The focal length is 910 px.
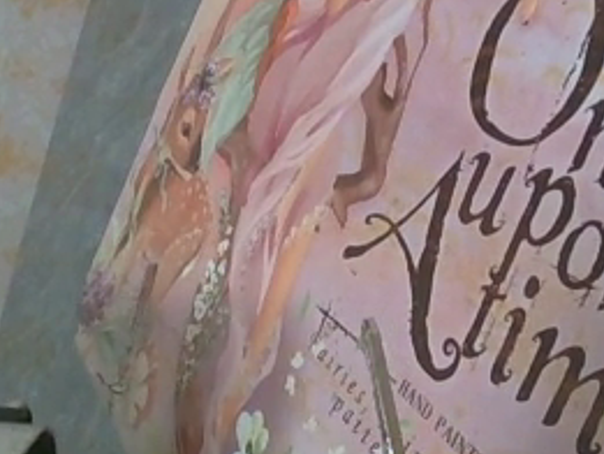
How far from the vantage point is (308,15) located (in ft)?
0.593

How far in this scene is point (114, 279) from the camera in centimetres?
23.6

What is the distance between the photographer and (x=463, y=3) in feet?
0.448

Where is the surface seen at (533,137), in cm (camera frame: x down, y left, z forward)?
(-1.2, -3.0, 11.6)

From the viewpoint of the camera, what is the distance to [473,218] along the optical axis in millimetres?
122

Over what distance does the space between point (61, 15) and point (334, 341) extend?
2.226 ft

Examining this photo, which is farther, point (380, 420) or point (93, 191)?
point (93, 191)

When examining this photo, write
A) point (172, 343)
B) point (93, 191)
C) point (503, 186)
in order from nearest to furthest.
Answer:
point (503, 186)
point (172, 343)
point (93, 191)

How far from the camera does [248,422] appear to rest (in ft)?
0.533

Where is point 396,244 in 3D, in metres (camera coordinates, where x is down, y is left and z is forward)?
(0.003, -0.014, 0.136)

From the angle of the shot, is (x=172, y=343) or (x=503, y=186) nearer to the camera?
(x=503, y=186)

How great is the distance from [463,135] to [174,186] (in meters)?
0.104

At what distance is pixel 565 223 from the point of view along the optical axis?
108 mm

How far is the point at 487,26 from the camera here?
130mm

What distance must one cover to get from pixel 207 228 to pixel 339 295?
57 millimetres

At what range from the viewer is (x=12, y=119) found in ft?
2.444

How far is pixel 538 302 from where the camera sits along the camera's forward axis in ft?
0.359

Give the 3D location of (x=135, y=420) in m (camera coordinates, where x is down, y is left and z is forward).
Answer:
(0.042, 0.036, 0.206)

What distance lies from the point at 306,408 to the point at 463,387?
0.038 meters

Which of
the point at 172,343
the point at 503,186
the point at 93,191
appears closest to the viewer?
the point at 503,186

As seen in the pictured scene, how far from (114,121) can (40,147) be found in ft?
0.657

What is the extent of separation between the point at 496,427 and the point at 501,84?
47 mm
